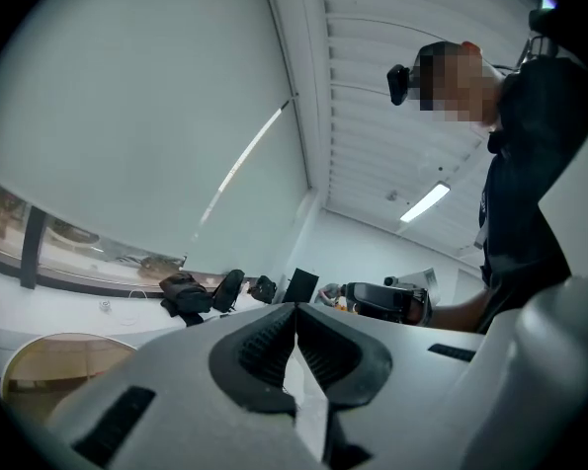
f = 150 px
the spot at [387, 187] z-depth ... 230 centimetres
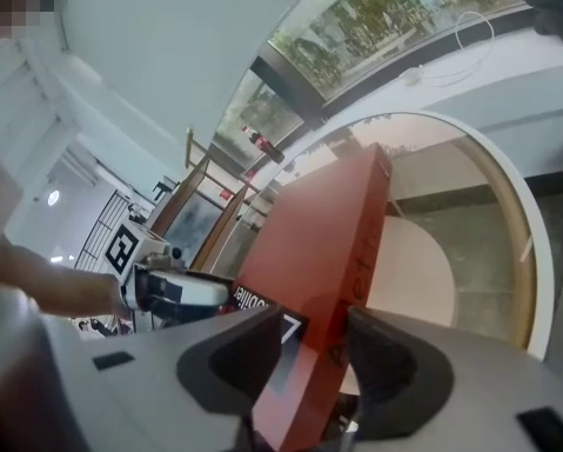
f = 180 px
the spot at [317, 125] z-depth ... 68 centimetres
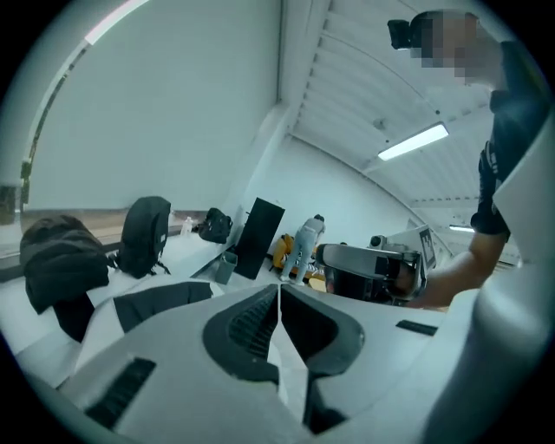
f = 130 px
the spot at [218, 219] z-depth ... 141 centimetres
